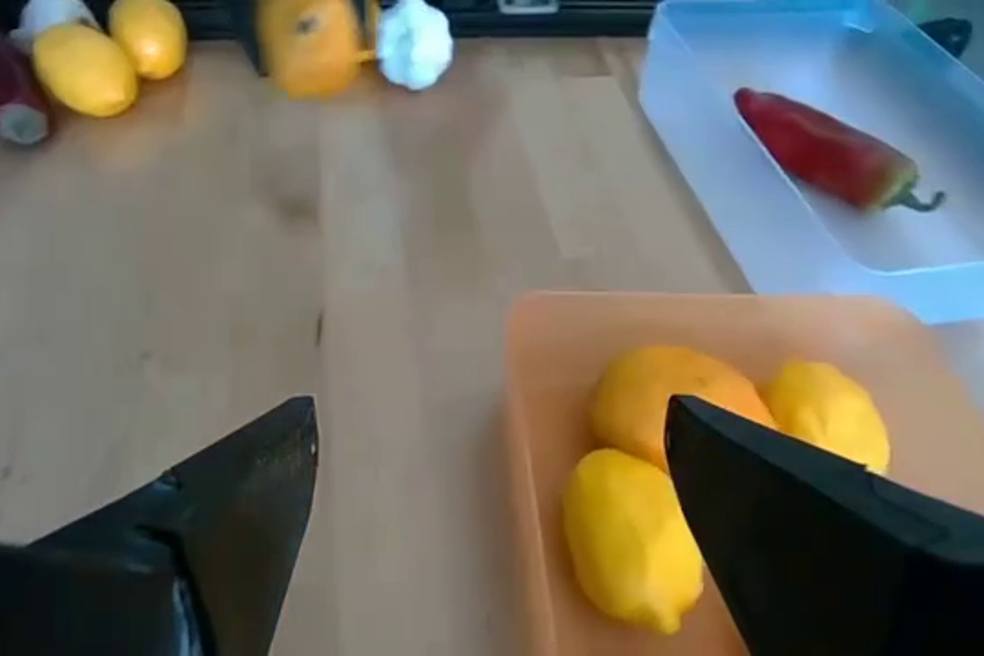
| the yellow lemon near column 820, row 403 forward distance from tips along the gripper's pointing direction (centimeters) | 13.3 |
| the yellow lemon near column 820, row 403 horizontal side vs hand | right |
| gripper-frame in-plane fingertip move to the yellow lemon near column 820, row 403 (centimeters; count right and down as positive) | [15.8, 6.5] |
